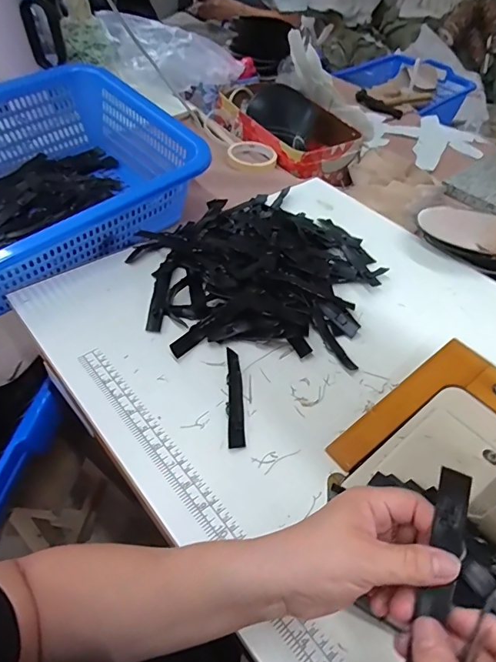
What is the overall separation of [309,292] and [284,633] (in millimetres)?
356

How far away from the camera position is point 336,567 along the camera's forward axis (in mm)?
236

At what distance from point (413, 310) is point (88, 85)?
0.653 meters

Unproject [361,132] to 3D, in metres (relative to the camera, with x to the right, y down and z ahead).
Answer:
(0.235, -0.404, 0.929)

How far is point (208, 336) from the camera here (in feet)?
1.679

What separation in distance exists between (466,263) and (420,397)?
291mm

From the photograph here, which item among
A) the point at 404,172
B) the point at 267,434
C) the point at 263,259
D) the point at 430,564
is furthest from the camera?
the point at 404,172

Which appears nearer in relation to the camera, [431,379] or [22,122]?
[431,379]

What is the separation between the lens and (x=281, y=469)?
40.8cm

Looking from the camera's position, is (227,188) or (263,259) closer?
(263,259)

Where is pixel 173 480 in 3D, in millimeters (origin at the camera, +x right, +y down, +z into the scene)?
(-68, 138, 404)

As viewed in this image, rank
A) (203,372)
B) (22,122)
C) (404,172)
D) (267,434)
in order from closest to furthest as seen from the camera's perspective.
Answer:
(267,434)
(203,372)
(22,122)
(404,172)

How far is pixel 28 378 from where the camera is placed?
2.206ft

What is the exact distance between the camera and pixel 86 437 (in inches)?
31.88

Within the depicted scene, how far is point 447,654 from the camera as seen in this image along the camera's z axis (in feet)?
0.708

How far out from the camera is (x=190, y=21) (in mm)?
1616

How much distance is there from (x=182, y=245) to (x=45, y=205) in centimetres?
25.5

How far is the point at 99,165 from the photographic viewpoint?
815mm

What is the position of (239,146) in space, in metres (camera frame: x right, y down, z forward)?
(-0.014, -0.355, 0.895)

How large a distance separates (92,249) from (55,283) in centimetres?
7.6

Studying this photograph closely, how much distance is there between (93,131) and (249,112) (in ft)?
1.099

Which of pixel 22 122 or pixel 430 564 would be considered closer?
pixel 430 564

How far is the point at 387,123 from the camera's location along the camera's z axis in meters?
1.172
